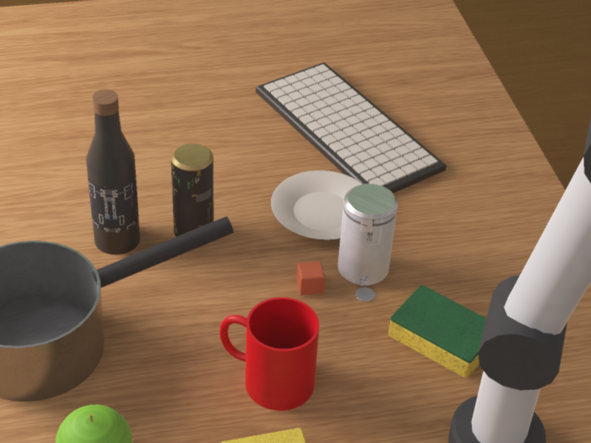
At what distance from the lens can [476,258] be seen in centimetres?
150.9

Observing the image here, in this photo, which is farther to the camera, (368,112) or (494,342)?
(368,112)

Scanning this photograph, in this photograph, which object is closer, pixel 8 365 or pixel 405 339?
pixel 8 365

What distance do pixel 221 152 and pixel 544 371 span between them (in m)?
0.683

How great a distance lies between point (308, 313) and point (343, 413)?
12.4 centimetres

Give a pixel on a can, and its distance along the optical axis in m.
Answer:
[192,187], 1.435 m

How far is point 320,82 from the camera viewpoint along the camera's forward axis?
1.766 metres

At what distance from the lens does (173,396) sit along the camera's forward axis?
1.317 m

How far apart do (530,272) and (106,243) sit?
0.610 m

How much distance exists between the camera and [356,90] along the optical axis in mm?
1755

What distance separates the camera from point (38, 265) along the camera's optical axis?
1383 mm

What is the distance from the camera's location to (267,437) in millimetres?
1248

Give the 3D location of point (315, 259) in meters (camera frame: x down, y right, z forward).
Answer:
(0.050, 0.027, 1.495)

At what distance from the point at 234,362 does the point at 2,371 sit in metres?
0.269

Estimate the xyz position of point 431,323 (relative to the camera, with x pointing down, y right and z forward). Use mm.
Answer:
(122, 163, 1374)

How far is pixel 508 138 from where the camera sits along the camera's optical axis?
5.594 feet

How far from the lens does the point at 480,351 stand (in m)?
1.128

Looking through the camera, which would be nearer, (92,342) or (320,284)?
(92,342)
